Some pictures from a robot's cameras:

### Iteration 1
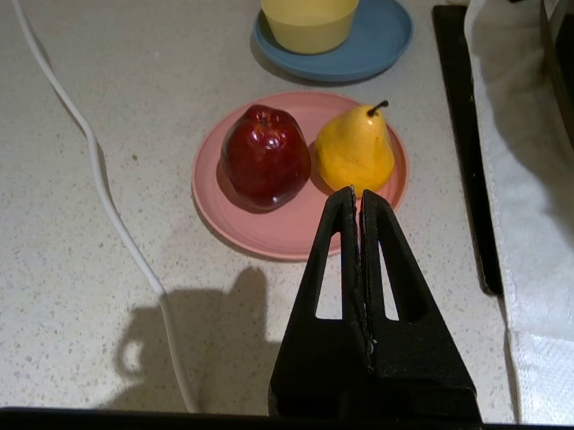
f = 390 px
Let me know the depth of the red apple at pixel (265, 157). 11.9 inches
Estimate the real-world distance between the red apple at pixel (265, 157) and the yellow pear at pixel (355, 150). 2.8 inches
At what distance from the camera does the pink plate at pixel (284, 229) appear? 13.8 inches

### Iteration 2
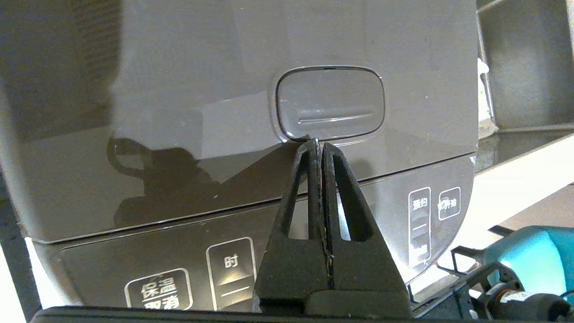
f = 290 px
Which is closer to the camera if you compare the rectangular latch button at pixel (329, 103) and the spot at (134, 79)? The spot at (134, 79)
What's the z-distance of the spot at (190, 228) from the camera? 4.7 inches
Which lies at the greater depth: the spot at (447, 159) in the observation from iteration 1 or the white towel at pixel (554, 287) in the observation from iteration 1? The spot at (447, 159) in the observation from iteration 1

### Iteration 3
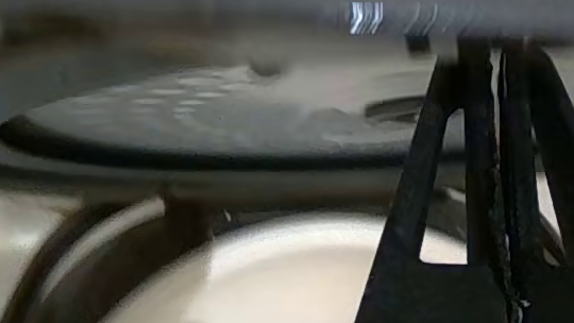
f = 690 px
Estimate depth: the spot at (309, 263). 14.4 inches
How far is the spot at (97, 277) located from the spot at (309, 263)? 3.9 inches
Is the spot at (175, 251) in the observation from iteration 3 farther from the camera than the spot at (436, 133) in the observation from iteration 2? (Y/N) Y
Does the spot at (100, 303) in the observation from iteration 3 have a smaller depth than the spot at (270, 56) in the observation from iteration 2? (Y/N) N
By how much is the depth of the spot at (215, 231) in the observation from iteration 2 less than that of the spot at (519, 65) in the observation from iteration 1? 12.1 inches
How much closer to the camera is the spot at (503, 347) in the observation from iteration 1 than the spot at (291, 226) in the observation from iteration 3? 2.7 inches
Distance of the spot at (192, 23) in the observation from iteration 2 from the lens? 4.4 inches
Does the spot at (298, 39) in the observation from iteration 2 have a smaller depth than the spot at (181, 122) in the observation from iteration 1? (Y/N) Y
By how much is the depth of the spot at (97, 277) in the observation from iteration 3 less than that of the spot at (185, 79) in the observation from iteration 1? 5.0 inches
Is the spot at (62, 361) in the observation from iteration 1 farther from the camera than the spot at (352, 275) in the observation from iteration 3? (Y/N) N
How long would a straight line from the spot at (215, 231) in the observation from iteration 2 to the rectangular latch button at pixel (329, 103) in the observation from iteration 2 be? 3.1 inches
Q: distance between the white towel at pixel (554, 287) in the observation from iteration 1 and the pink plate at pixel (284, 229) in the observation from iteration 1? 9.0 inches
